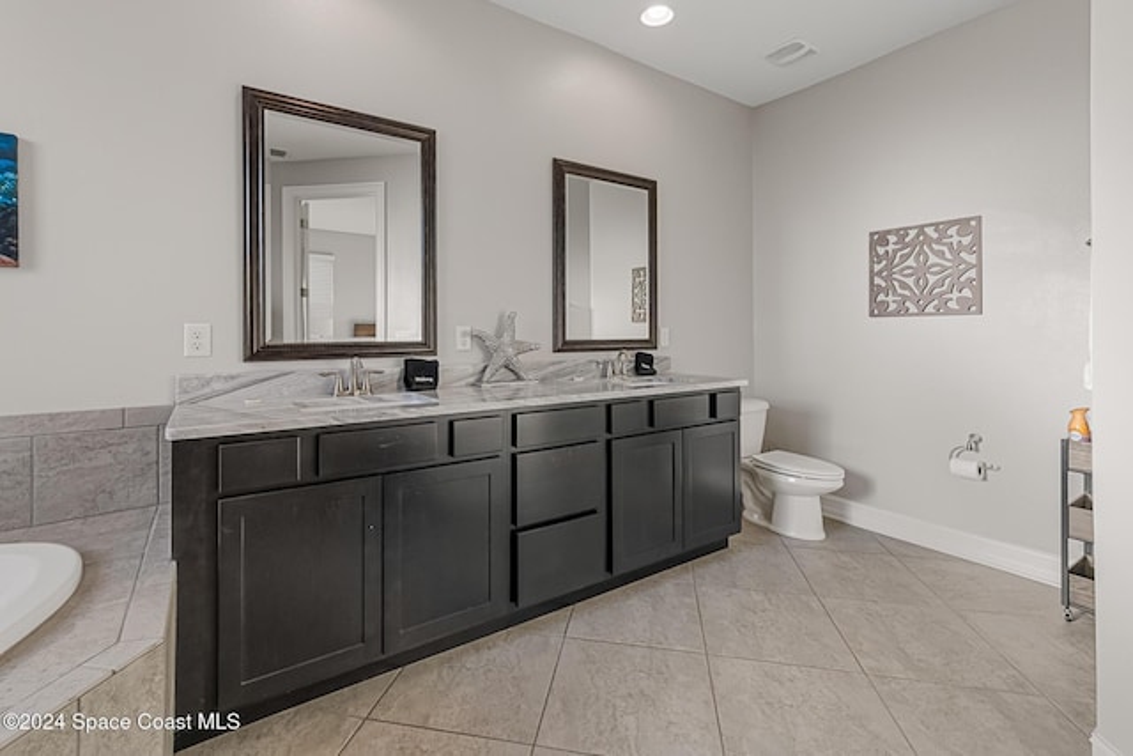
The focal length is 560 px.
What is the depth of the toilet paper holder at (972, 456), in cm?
285.2
